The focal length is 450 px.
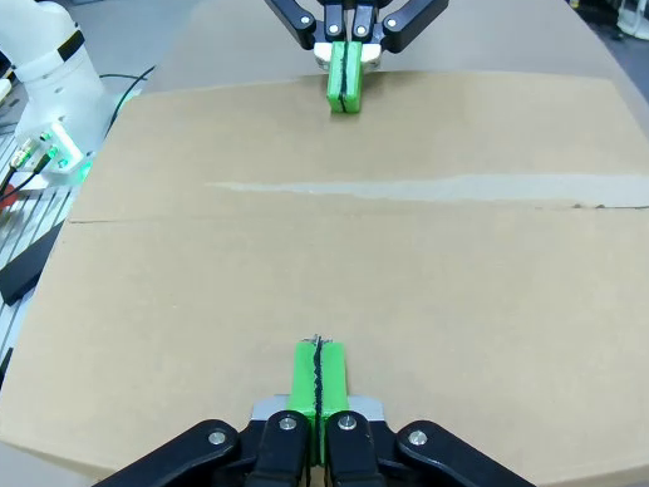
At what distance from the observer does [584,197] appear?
0.194m

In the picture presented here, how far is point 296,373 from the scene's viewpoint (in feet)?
0.415

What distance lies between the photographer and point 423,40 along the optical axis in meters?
0.502

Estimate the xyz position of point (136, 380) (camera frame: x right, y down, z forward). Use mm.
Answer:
(-73, 54, 161)

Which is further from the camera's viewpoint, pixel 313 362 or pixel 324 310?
pixel 324 310

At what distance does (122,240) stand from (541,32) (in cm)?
56.2

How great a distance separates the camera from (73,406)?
0.510 ft

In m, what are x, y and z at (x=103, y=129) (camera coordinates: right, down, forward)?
(-0.340, -0.177, 0.631)

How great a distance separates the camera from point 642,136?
0.218 metres

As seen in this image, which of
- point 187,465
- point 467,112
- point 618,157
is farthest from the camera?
point 467,112

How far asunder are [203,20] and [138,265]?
537 millimetres

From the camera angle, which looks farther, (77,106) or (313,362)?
(77,106)

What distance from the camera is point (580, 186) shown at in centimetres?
19.9

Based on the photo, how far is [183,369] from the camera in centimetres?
16.2

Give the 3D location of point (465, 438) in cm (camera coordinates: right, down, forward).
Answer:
(4.7, 6.4, 13.6)

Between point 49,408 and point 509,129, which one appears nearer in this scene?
point 49,408

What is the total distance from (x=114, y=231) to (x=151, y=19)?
3018 millimetres

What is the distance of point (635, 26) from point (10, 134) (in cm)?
317.0

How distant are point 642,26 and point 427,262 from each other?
3190 millimetres

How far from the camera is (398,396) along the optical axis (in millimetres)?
148

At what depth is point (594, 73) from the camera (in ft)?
1.459

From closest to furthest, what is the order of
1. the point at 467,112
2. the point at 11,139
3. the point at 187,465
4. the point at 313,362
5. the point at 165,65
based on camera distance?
1. the point at 187,465
2. the point at 313,362
3. the point at 467,112
4. the point at 165,65
5. the point at 11,139

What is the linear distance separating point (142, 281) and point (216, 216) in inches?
1.83
